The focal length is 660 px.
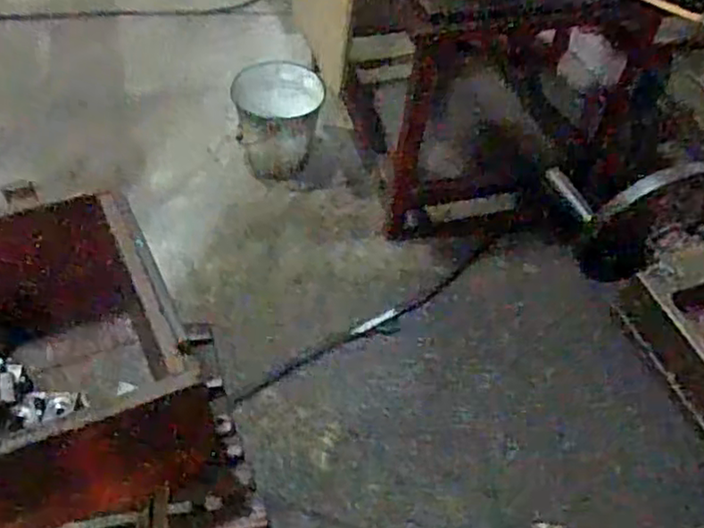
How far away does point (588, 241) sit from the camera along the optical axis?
5.251 ft

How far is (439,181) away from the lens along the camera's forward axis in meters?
1.79

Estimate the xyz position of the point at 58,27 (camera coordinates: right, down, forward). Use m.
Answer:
(-1.023, -0.826, 2.243)

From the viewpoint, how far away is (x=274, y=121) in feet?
5.97

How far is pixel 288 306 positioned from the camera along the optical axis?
159.4 cm

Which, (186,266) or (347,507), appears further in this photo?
(186,266)

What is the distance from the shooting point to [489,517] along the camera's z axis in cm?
135.0

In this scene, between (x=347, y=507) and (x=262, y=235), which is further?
(x=262, y=235)

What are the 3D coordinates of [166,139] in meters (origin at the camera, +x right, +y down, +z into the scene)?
(-0.542, -0.364, 1.900)

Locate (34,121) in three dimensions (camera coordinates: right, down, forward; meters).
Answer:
(-0.938, -0.421, 1.897)

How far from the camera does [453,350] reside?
1528mm

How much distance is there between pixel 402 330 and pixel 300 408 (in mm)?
314

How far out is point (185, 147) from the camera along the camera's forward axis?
1.90 metres

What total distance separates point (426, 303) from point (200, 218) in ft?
2.15

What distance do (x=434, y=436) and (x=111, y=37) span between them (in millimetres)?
1726

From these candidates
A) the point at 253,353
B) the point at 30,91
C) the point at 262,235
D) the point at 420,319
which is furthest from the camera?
the point at 30,91

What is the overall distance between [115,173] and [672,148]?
4.582ft

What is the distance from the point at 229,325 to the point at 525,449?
697 millimetres

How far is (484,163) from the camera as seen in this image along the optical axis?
177.4cm

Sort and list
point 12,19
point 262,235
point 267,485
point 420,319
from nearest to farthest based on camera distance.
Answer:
point 267,485, point 420,319, point 262,235, point 12,19

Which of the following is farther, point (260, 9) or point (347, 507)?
point (260, 9)

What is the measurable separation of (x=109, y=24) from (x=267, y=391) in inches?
63.03

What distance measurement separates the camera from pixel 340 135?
1.81 meters
